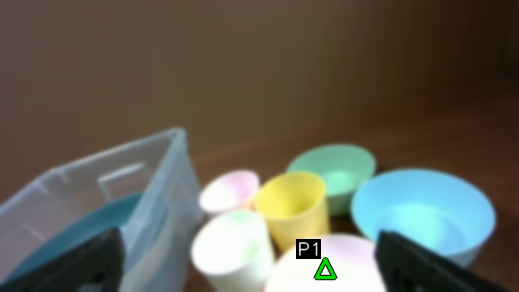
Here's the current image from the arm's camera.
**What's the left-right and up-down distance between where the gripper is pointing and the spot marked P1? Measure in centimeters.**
Correction is 7 centimeters right and 14 centimeters down.

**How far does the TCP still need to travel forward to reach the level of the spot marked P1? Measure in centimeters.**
That'd be 11 centimeters.

